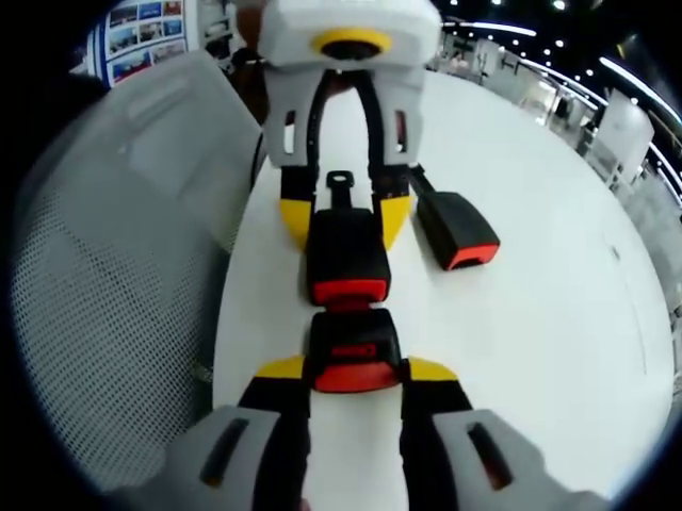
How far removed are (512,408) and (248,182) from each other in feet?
1.148

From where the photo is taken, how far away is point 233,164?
223 millimetres

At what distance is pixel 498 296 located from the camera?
0.157m

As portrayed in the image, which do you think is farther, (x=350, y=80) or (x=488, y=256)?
(x=488, y=256)

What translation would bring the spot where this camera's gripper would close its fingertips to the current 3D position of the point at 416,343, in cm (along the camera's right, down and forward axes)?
(4.1, -0.8, 1.3)

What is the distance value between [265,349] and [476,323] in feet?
0.496

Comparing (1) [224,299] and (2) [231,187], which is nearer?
(1) [224,299]

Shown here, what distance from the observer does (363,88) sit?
107 millimetres

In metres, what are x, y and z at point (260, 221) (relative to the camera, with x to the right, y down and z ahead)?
(-0.081, -0.037, 0.196)

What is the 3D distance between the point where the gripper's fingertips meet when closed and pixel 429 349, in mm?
52

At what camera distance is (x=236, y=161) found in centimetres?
22.6

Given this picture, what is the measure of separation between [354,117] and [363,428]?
434 millimetres

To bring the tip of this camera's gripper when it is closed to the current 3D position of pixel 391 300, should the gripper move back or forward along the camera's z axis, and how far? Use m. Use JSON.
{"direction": "forward", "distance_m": 0.030}

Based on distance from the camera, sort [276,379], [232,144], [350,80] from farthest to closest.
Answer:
[232,144]
[350,80]
[276,379]

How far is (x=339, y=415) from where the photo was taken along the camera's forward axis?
112 millimetres

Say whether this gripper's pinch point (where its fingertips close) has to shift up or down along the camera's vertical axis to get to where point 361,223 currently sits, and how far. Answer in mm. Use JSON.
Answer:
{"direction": "up", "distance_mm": 90}

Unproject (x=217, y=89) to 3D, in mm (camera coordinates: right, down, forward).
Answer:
(-156, -206, 177)

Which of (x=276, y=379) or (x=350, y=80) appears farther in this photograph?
(x=350, y=80)

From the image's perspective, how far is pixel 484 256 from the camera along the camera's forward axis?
15.6cm

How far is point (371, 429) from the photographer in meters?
0.107

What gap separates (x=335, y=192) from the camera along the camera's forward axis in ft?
0.685

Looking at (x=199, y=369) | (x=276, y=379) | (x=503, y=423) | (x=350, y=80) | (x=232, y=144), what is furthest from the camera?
(x=232, y=144)

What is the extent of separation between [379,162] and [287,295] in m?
0.110

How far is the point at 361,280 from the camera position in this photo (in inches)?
5.15

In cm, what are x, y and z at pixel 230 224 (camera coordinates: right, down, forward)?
(-12.3, -4.0, 21.3)

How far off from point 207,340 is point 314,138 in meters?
0.171

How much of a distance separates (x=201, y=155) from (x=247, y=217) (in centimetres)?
8.5
